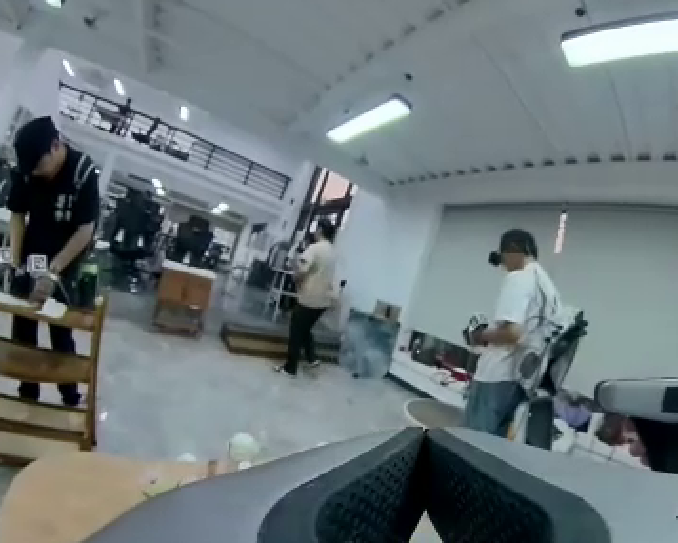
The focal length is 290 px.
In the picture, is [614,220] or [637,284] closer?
[637,284]

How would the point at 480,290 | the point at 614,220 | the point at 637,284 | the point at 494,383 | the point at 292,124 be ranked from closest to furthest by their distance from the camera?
the point at 494,383, the point at 637,284, the point at 614,220, the point at 480,290, the point at 292,124

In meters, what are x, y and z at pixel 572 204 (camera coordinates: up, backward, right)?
(0.721, -2.253, 2.295)

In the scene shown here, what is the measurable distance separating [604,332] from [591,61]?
2145 mm

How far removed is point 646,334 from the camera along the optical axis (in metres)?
1.463

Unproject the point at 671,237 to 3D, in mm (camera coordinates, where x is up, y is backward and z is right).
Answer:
(345, -1407, 2734)

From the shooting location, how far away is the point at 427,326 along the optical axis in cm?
346.0

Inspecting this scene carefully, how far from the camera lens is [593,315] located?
6.204 ft

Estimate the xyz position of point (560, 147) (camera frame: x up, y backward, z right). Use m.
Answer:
(1.191, -2.015, 1.949)

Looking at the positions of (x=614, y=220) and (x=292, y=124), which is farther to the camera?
(x=292, y=124)

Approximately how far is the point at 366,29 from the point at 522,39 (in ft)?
3.537

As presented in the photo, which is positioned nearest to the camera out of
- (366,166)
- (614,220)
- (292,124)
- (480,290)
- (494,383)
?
(494,383)

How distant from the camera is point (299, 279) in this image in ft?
9.355

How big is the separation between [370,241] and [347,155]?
1.374 m

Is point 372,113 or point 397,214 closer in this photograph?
point 372,113

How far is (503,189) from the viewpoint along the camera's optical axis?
2785 mm

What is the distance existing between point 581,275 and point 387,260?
2600 millimetres

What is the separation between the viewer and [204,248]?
401.4cm

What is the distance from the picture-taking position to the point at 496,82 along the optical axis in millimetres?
1715

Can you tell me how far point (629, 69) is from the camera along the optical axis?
0.970 m

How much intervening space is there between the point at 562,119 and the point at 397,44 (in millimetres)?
1416

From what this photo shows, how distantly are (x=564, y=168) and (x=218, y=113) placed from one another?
3980 millimetres

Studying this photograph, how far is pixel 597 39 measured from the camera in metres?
0.756
